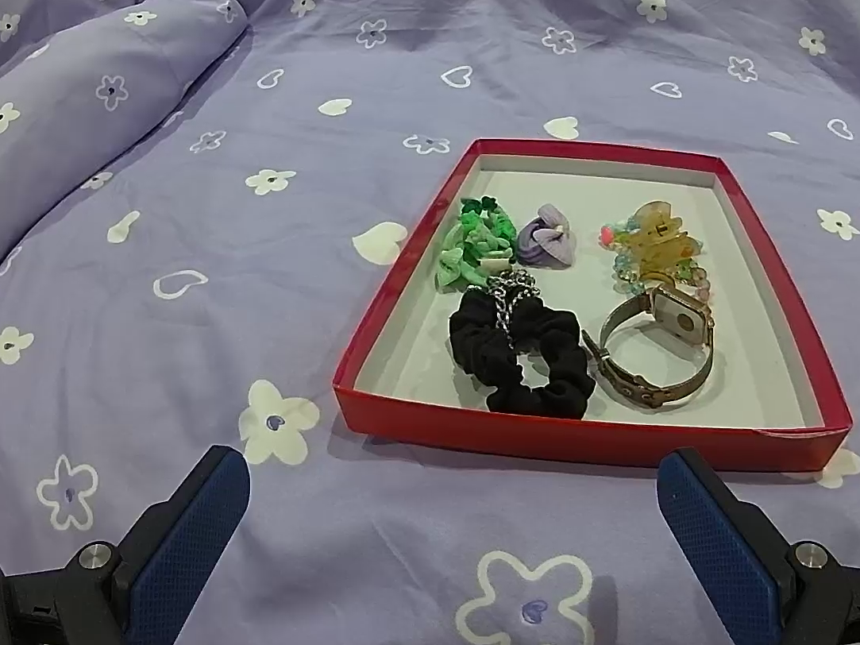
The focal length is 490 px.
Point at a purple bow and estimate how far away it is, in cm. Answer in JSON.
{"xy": [546, 241], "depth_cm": 28.9}
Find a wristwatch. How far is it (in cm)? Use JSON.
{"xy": [658, 345], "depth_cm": 22.9}
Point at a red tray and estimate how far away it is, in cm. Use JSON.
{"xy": [389, 310], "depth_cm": 24.4}
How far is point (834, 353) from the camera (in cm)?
21.0
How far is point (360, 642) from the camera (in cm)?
13.1
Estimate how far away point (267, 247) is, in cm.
31.7
